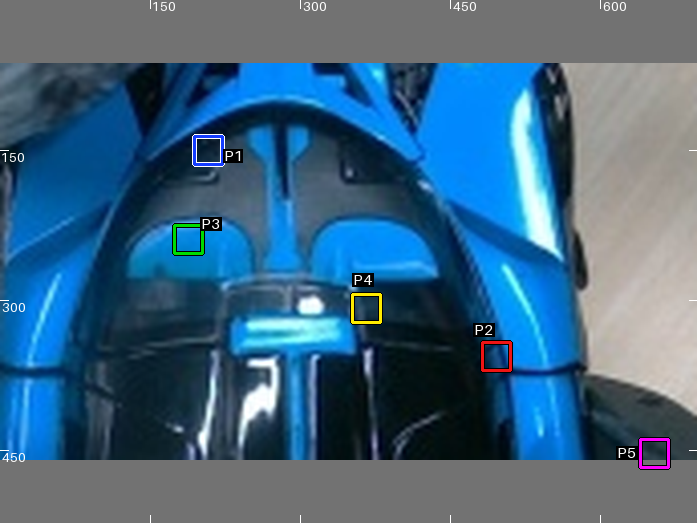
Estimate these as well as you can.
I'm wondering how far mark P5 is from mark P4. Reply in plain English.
Approximately 2.7 cm.
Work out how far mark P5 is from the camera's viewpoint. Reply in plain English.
7.7 cm, roughly.
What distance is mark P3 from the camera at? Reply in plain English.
Somewhere near 8.7 cm.
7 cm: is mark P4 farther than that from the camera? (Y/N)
Y.
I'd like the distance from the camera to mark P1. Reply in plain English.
Roughly 9.2 cm from the viewpoint.
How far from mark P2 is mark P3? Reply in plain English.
Somewhere around 3.2 cm.
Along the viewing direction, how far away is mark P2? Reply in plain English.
It's 8.7 cm away.
